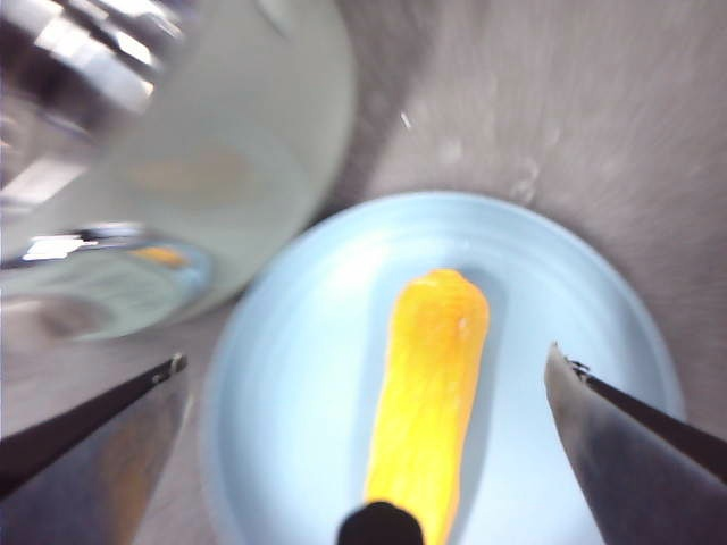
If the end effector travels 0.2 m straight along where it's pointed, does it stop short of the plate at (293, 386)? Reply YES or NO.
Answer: NO
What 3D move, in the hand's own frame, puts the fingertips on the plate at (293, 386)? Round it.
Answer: Left: 4 cm / down: 8 cm / forward: 11 cm
